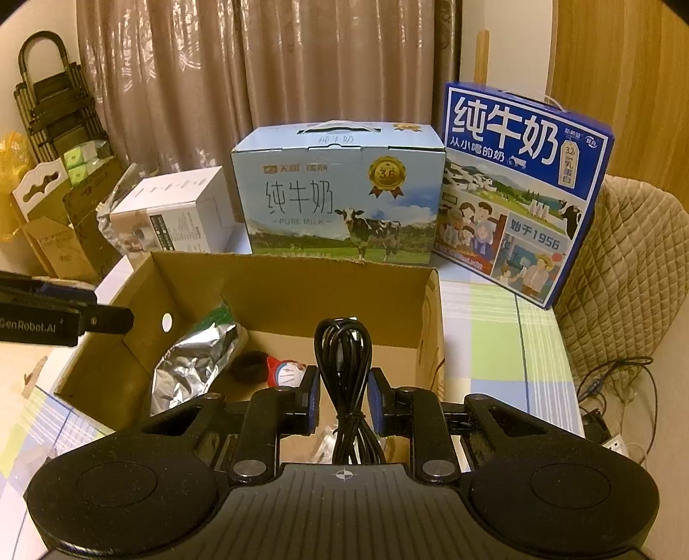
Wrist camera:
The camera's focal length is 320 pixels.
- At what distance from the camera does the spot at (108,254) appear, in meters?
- 0.982 m.
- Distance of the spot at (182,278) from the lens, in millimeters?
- 365 mm.
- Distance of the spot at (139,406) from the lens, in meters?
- 0.322 m.
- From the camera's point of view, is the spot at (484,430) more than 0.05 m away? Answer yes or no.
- Yes.
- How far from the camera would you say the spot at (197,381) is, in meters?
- 0.308 m.
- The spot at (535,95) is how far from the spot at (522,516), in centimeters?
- 56.8 cm.
